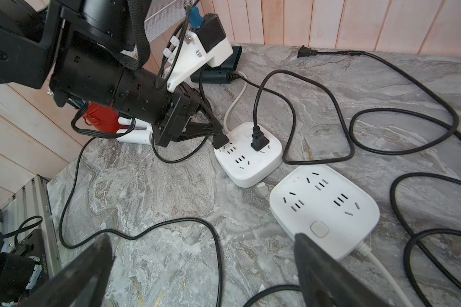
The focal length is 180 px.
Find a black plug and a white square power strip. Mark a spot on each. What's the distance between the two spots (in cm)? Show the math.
Black plug: pixel (259, 142), depth ≈ 30.1 cm
White square power strip: pixel (246, 164), depth ≈ 29.9 cm
Gap in the image plane ≈ 3.9 cm
Depth gap = 30.1 − 29.9 = 0.2 cm
Straight-line distance = √(gap in the image plane² + depth gap²) = √(3.9² + 0.2²) = 3.9 cm
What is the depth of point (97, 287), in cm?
7.9
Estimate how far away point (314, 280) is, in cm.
8.3
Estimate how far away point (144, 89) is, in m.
0.203
